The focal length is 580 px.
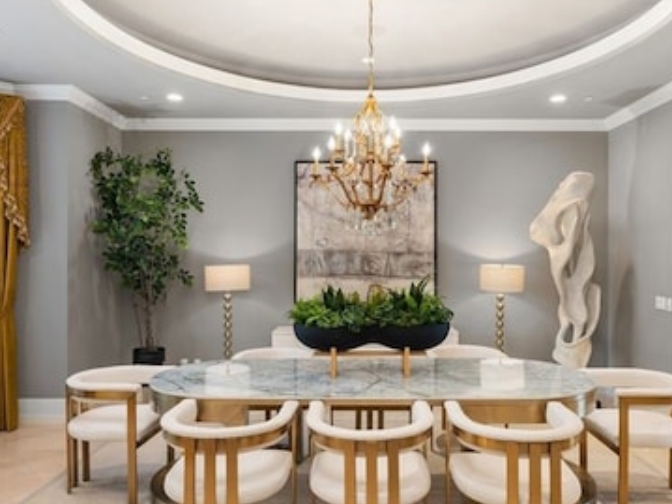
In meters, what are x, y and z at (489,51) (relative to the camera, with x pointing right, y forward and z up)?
(1.17, 4.39, 1.52)

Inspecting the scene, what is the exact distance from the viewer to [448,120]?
5.70 m

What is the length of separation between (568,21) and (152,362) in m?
4.23

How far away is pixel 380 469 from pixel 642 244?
11.6ft

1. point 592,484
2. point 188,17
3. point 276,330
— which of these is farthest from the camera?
point 276,330

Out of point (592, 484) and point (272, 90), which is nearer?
point (592, 484)

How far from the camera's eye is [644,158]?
4.98m

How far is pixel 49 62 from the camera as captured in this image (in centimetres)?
413

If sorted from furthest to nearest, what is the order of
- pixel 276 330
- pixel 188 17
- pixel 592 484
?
pixel 276 330, pixel 188 17, pixel 592 484

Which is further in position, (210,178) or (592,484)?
(210,178)

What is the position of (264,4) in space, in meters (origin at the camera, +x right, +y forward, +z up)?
(-0.43, 3.60, 1.52)

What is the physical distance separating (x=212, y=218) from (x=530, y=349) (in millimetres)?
3427

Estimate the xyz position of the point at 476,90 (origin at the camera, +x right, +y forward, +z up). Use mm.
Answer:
(1182, 4867, 1352)

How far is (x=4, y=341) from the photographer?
15.1 ft

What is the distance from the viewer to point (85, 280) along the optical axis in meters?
5.06

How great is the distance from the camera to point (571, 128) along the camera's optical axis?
569cm

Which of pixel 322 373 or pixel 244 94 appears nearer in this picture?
pixel 322 373

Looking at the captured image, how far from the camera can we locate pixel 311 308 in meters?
3.45

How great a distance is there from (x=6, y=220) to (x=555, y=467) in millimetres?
4285

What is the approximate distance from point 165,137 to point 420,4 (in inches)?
125

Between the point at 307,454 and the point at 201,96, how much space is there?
3.03m

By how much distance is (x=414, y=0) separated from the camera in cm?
353

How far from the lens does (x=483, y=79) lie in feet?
16.0
